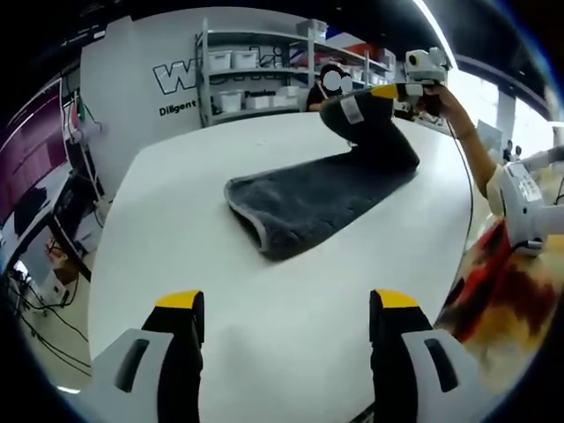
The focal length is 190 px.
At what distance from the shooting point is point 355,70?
267.9cm

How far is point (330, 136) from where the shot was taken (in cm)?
62.0

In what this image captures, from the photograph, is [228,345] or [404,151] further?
[404,151]

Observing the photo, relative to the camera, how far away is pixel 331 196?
0.268 metres

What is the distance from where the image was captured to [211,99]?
2.169m

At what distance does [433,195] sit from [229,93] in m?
2.366

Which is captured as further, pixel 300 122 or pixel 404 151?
pixel 300 122

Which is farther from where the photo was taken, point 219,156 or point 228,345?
point 219,156

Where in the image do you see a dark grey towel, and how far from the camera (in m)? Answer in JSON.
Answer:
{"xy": [322, 198], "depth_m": 0.263}

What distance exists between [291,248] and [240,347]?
0.112 m

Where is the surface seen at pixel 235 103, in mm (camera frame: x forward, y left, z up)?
(2043, 635, 1377)

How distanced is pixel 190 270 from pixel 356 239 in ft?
0.655

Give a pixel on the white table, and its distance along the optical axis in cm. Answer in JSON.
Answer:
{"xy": [176, 229], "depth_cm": 23.9}

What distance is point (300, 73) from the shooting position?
8.265 feet

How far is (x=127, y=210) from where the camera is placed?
285 millimetres

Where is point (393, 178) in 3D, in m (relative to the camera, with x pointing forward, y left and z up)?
(0.338, -0.224, 0.069)

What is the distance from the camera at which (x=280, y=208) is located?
0.781 feet

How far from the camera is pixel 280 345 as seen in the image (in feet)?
0.402

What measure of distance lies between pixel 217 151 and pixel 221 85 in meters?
2.424
